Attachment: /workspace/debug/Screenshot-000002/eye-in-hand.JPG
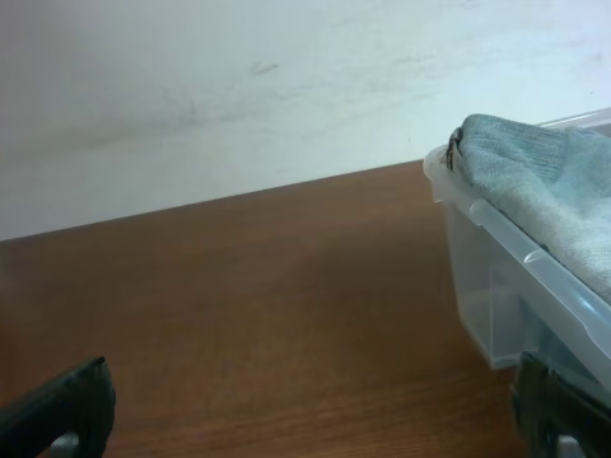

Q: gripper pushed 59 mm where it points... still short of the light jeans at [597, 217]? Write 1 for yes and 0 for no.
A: 1
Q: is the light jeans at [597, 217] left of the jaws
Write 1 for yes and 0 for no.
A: 0
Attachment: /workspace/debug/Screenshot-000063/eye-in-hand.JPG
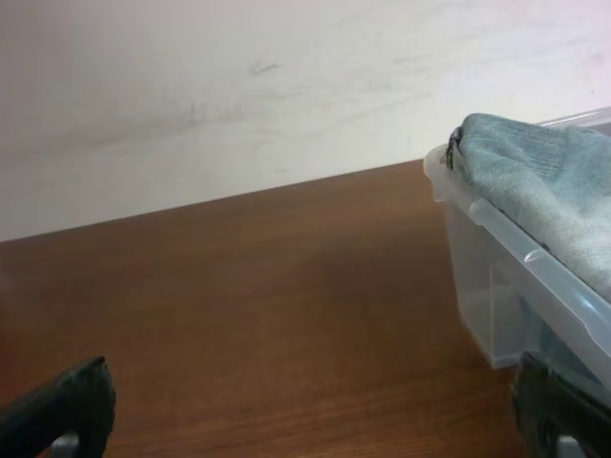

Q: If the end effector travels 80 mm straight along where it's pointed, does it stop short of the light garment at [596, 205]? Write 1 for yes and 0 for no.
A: 1
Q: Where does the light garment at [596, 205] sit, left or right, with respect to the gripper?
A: The answer is right.
